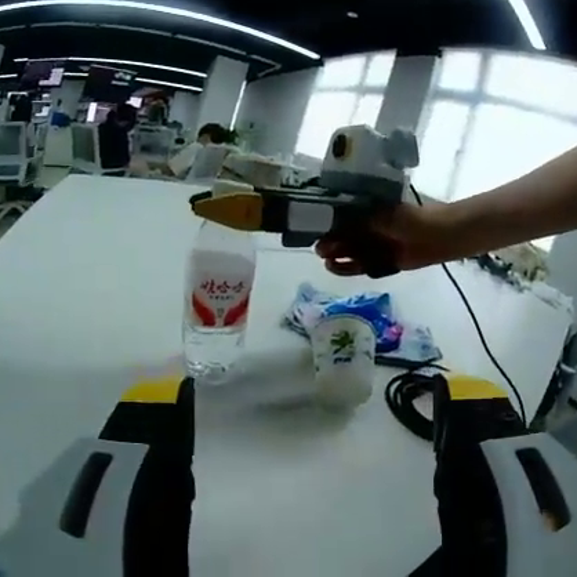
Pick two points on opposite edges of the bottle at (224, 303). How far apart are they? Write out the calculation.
True size ≈ 5.0 cm
Edge pixels: (185, 298), (247, 307)
Size in pixels = sqrt((247 - 185)^2 + (307 - 298)^2) = 63 px
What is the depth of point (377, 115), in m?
3.341
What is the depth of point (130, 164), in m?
2.067
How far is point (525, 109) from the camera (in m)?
1.842
